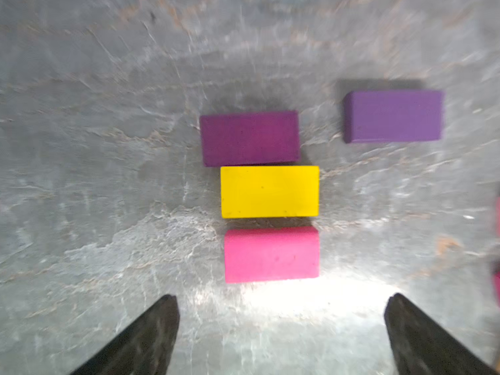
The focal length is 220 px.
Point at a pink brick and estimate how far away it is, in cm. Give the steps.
Location: (272, 254)
Edges: (224, 256), (319, 252)
Span in the image = sqrt((319 - 224)^2 + (256 - 252)^2) = 95 px
Real span ≈ 5.9 cm
Depth = focal length * real span / span in the image = 220 * 5.9 / 95 = 13.7 cm
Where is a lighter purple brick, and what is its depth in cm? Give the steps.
Location: (392, 116)
Edges: (341, 117), (443, 114)
Span in the image = sqrt((443 - 341)^2 + (117 - 114)^2) = 102 px
Real span ≈ 6.1 cm
Depth = focal length * real span / span in the image = 220 * 6.1 / 102 = 13.2 cm
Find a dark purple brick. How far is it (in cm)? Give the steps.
Location: (250, 138)
Edges: (201, 141), (299, 136)
Span in the image = sqrt((299 - 201)^2 + (141 - 136)^2) = 98 px
Real span ≈ 5.8 cm
Depth = focal length * real span / span in the image = 220 * 5.8 / 98 = 13.0 cm
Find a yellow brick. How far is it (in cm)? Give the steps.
Location: (269, 191)
Edges: (220, 192), (319, 190)
Span in the image = sqrt((319 - 220)^2 + (192 - 190)^2) = 99 px
Real span ≈ 6.0 cm
Depth = focal length * real span / span in the image = 220 * 6.0 / 99 = 13.3 cm
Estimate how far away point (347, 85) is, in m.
0.147
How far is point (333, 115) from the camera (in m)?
0.148
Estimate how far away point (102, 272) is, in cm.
14.6
